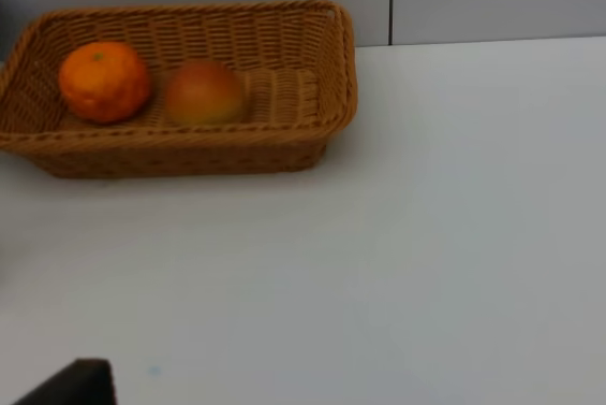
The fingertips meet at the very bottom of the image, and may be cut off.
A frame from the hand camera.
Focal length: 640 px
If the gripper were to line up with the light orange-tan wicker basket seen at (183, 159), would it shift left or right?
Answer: The answer is left.
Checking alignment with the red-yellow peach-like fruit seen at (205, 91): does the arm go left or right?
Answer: Left, judging by the image.
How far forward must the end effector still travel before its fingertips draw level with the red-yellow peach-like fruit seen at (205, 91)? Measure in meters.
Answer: I'd say 0.412 meters.
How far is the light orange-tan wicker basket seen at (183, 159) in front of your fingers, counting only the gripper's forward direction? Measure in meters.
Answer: Around 0.379 meters to go.
